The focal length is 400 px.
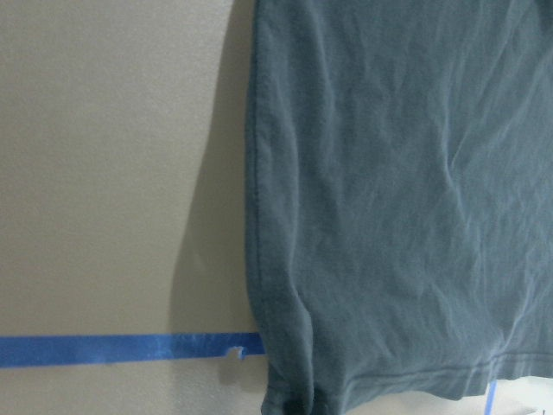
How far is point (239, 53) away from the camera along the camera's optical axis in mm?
152

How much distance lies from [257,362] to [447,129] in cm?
16.8

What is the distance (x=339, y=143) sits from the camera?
0.18 metres

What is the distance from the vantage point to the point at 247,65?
0.507 ft

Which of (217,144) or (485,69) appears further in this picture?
(485,69)

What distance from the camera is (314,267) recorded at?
0.605 ft

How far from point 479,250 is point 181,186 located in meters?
0.22

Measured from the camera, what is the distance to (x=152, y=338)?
14.5 cm

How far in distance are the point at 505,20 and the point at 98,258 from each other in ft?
0.92

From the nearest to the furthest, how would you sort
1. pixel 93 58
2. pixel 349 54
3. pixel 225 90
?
1. pixel 93 58
2. pixel 225 90
3. pixel 349 54

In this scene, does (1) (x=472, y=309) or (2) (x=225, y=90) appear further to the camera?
(1) (x=472, y=309)

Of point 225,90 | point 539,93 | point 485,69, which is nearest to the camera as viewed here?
point 225,90

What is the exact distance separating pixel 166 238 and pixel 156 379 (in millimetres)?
53

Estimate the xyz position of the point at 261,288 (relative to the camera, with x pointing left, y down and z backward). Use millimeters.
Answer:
(6, 32, -165)

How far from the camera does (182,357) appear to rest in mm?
153

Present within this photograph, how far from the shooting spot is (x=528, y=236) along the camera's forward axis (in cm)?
31.6

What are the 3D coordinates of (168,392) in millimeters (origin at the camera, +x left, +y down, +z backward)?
(41, 69, -151)

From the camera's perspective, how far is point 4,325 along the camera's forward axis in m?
0.12

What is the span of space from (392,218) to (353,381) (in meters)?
0.09

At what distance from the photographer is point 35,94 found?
0.381 ft

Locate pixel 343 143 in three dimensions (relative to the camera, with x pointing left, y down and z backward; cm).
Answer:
(-3.1, -3.1, -18.7)

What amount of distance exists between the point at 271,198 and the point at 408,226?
3.80 inches
